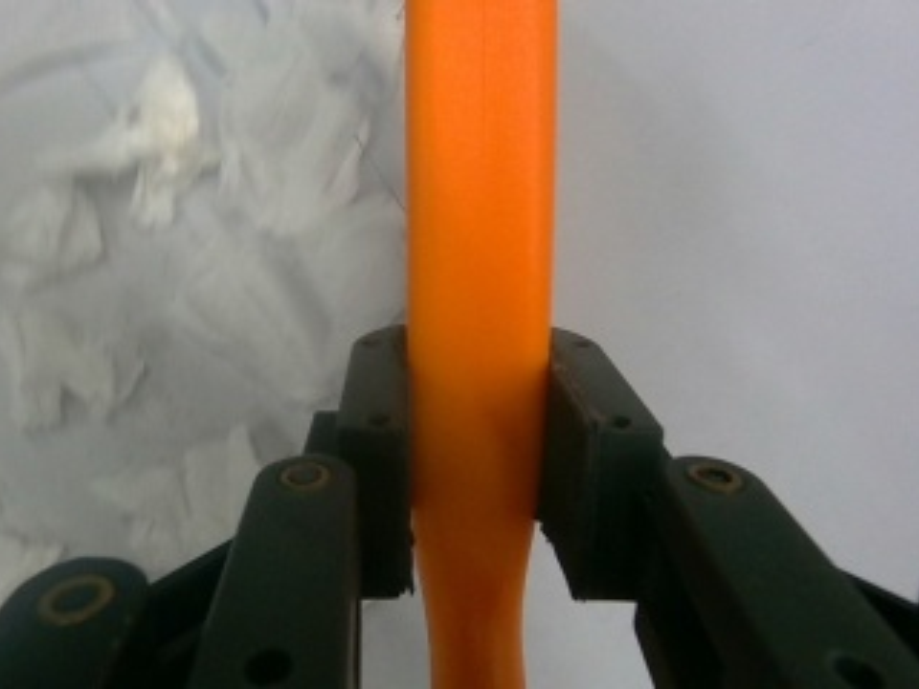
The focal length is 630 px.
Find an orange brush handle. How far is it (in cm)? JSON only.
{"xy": [481, 41], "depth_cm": 8.3}
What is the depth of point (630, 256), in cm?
19.2
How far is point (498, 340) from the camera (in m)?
0.091
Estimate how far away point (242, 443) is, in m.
0.181
